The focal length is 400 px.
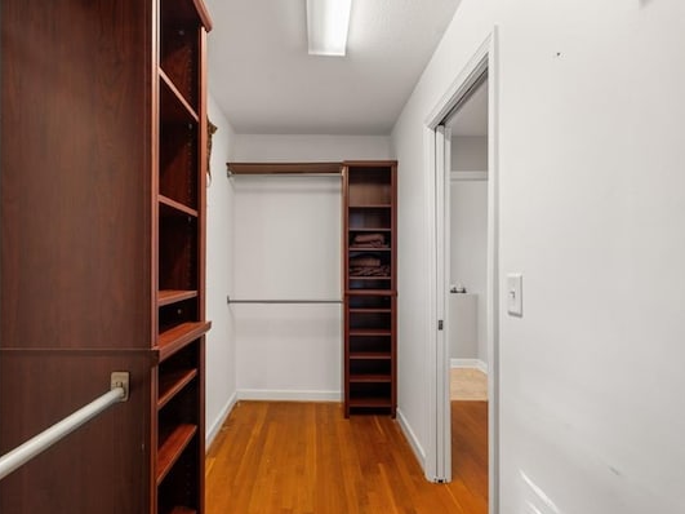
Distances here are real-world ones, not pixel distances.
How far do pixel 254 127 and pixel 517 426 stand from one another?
3170 mm

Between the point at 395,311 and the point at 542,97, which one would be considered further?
the point at 395,311

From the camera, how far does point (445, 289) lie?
7.96 feet

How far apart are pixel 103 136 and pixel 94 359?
0.57m

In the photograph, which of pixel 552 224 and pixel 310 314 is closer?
pixel 552 224

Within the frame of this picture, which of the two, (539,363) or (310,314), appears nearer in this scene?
(539,363)

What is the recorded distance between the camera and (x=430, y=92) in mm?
2454

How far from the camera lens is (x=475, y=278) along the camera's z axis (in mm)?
5045

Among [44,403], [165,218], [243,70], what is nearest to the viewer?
[44,403]

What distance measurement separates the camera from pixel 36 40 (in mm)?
968

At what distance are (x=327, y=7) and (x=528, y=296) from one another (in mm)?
1537

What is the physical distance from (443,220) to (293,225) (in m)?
1.76

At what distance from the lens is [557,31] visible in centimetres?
114

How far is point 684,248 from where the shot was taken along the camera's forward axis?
0.75m

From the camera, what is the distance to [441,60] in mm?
2246

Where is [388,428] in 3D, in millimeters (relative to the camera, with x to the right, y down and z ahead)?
(372, 1391, 3219)

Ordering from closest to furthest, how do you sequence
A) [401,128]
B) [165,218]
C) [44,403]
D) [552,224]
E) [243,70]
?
[44,403]
[552,224]
[165,218]
[243,70]
[401,128]

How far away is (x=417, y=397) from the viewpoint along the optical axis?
9.09 ft

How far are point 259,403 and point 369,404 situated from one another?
3.42 feet

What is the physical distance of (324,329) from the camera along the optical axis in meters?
3.83

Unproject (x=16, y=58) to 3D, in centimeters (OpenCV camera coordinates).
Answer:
(-82, -50, 95)

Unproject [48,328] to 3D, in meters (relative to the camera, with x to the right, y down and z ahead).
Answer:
(-0.75, 0.18, 0.95)

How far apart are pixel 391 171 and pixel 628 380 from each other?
9.20 feet
